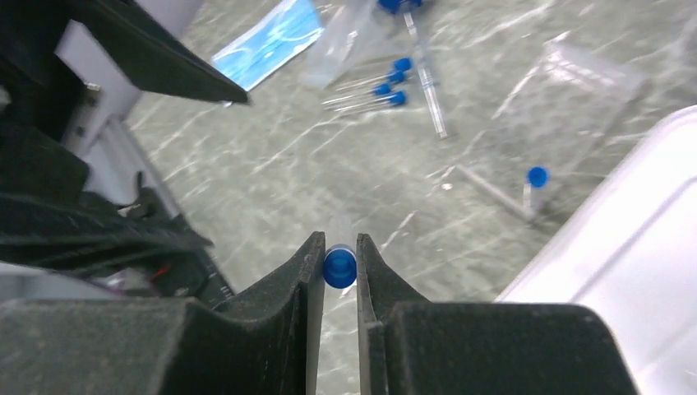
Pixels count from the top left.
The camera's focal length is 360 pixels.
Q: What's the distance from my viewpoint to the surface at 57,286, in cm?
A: 56.7 cm.
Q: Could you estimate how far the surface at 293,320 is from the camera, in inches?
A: 2.8 in.
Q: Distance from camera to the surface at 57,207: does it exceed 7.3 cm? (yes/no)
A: Yes.
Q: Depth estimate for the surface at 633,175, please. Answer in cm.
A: 24.2 cm.
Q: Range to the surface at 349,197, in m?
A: 0.388 m.
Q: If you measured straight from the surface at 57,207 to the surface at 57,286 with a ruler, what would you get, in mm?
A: 568 mm.
